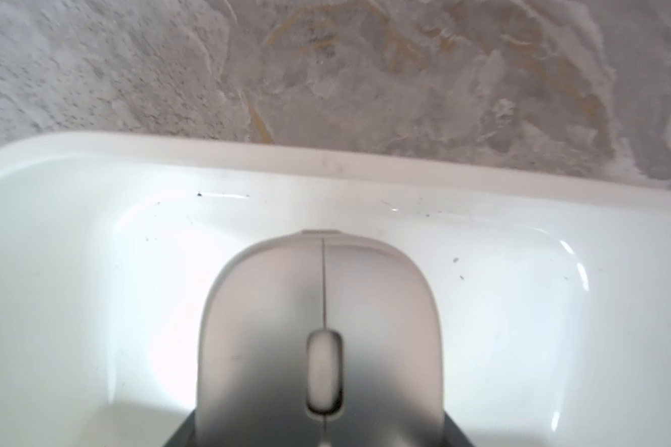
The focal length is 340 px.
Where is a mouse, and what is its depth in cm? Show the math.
Location: (321, 409)
Endpoints: (198, 384), (442, 384)
Size in the image = 442 − 198 = 244 px
Real size ≈ 5.2 cm
Distance from the camera = focal length × real size / size in the image = 340 × 5.2 / 244 = 7.2 cm
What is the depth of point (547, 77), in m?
0.143
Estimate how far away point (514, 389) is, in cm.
16.4
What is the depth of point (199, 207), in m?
0.142
